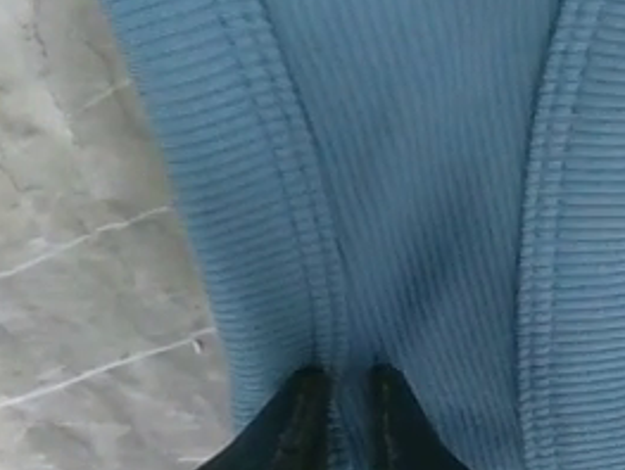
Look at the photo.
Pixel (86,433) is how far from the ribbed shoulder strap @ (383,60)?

roughly 8.2 cm

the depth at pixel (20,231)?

About 13.3 cm.

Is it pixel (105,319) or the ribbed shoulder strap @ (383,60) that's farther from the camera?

Pixel (105,319), by depth.

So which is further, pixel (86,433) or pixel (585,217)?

Pixel (86,433), by depth.

